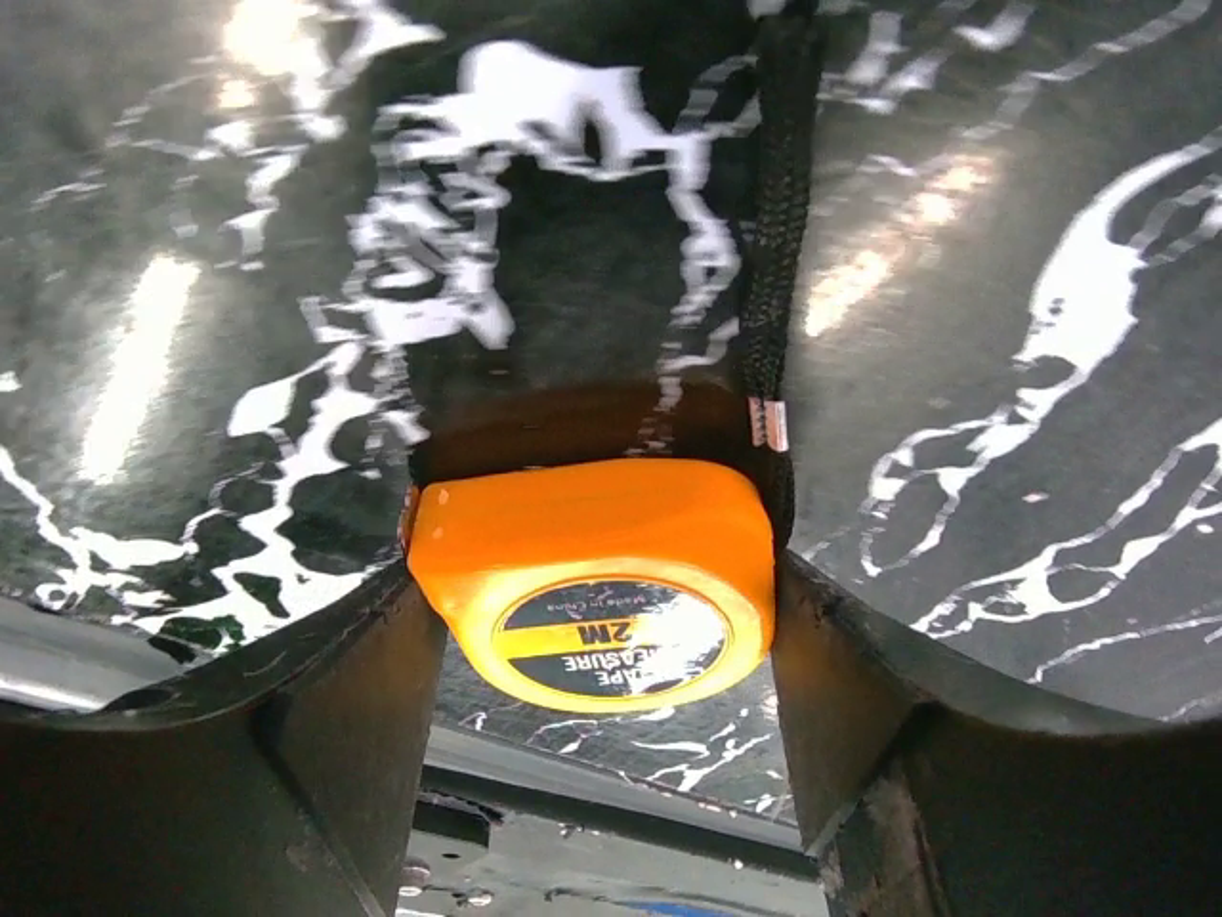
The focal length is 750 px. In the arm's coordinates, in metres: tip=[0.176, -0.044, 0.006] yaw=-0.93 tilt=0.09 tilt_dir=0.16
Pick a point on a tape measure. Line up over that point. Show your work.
Tape measure: pixel (600, 587)
Going straight down, the gripper lands at: (604, 562)
Gap right in the image ≈ -0.002 m
Gap up in the image ≈ 0.019 m, after correcting for the viewing angle (in raw pixels, the point is below the landing spot)
Image right, in the arm's axes = (cos(yaw), sin(yaw)) = (cos(-0.93), sin(-0.93)) = (0.598, -0.802)
Image up, in the arm's axes = (-sin(yaw), cos(yaw)) = (0.802, 0.598)
Move = gap right × image right + gap up × image up = -0.002 × (0.598, -0.802) + 0.019 × (0.802, 0.598) = (0.014, 0.013) m
Goal = tip + move = (0.176, -0.044) + (0.014, 0.013) = (0.190, -0.031) m
Distance to move = √(0.014² + 0.013²) = 0.019 m
Lined up before the move (within 0.02 m)? 0.019 < 0.02, so yes
